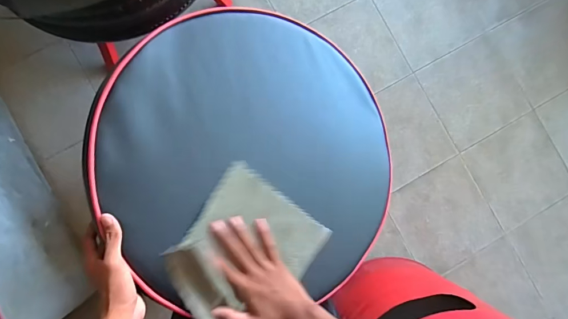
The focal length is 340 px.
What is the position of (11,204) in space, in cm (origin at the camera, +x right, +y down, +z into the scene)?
(-87.0, 14.3, 110.6)

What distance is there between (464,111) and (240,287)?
47.57 inches

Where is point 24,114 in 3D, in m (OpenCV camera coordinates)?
(-1.043, -0.183, 1.382)

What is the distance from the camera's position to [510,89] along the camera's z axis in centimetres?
129.5

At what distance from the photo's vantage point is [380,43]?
52.89 inches

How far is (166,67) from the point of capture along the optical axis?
0.520 meters

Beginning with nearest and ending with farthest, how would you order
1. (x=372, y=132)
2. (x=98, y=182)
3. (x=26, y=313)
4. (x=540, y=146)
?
1. (x=98, y=182)
2. (x=372, y=132)
3. (x=26, y=313)
4. (x=540, y=146)

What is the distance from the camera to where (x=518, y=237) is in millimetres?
1364

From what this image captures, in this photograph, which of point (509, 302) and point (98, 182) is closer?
point (98, 182)

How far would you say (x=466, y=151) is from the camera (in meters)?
1.345

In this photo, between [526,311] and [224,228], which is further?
[526,311]

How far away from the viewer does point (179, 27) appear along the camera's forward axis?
54.4 centimetres

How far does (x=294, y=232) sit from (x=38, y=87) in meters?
1.344

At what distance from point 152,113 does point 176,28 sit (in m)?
0.147

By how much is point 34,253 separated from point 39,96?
0.640 m

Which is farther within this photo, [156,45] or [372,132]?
[372,132]

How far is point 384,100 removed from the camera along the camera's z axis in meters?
1.356

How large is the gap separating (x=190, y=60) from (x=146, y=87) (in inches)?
3.21

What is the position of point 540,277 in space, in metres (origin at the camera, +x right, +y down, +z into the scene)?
(1.048, 0.483, 1.365)

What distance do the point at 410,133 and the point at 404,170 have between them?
15.1cm

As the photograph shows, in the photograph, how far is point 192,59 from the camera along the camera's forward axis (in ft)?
1.775

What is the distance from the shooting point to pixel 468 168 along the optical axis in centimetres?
135.1

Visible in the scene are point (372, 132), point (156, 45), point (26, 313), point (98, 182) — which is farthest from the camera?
point (26, 313)
